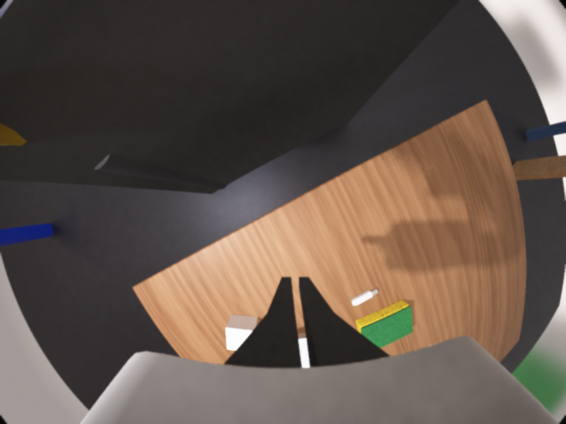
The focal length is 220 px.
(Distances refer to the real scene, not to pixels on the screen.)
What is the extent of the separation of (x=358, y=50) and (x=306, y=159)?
2.854 ft

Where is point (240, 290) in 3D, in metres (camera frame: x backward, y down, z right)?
(-0.340, 0.130, -0.070)

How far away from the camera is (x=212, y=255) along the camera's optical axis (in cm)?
33.6

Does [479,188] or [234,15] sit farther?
[479,188]

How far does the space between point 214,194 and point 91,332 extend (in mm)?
2001

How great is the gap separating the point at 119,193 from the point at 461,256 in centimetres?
182.9

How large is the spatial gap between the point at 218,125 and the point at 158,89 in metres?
0.236

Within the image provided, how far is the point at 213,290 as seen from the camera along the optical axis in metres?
0.340

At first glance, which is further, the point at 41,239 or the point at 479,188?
the point at 41,239

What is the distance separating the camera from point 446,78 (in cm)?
123.1

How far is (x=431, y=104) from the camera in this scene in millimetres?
1245

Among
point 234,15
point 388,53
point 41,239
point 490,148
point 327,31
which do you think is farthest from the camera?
point 41,239

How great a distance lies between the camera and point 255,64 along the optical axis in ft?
1.042

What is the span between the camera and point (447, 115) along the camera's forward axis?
1250 mm

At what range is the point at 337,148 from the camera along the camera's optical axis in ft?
4.131

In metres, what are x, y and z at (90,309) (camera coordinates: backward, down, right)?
(-1.303, 0.917, -1.808)

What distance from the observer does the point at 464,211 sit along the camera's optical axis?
338 mm
